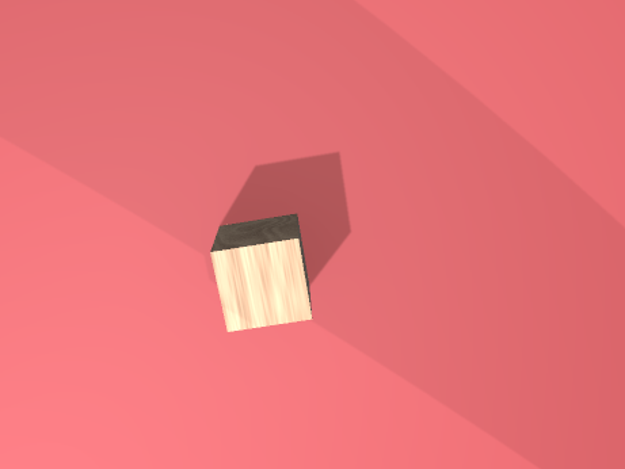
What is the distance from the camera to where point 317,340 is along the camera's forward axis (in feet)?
0.833

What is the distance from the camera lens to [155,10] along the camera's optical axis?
214mm

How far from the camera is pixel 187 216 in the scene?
0.775 feet

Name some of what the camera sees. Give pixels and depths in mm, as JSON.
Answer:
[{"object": "block", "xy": [262, 273], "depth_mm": 213}]

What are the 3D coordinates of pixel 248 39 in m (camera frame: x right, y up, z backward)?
(-0.022, 0.067, -0.218)

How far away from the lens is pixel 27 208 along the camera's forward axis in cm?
23.3

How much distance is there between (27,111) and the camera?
0.222 meters

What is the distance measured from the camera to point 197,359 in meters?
0.255

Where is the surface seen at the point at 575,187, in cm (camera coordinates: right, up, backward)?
(9.6, 1.7, -23.8)

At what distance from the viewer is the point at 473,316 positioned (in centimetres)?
25.3

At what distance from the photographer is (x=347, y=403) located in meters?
0.263

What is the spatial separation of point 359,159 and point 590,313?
110 millimetres
